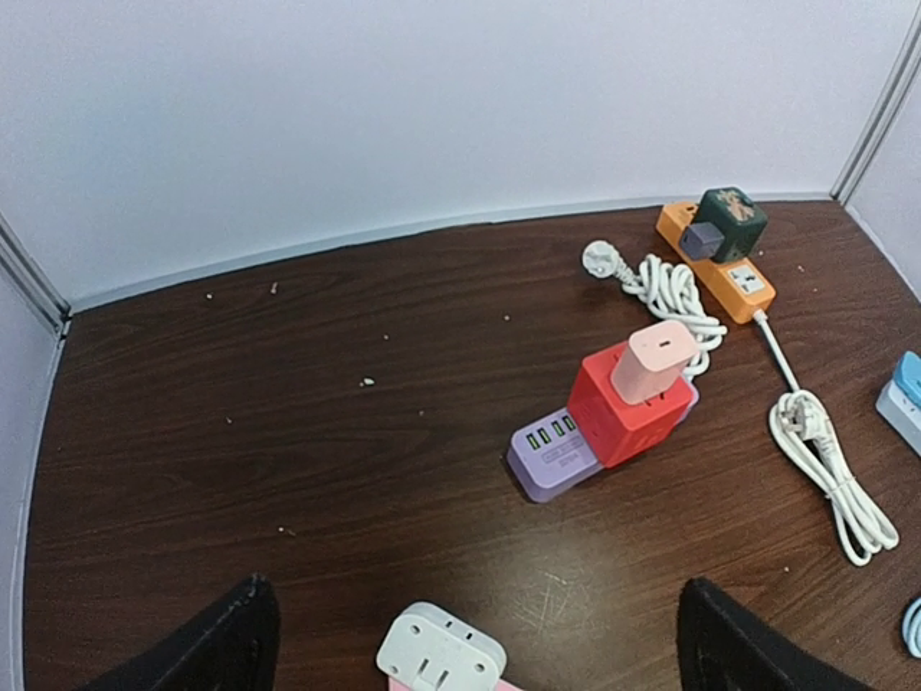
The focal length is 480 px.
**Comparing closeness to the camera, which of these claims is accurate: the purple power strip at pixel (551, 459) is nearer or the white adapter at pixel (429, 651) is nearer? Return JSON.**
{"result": "the white adapter is nearer"}

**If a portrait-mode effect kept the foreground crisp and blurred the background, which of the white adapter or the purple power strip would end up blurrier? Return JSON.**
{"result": "the purple power strip"}

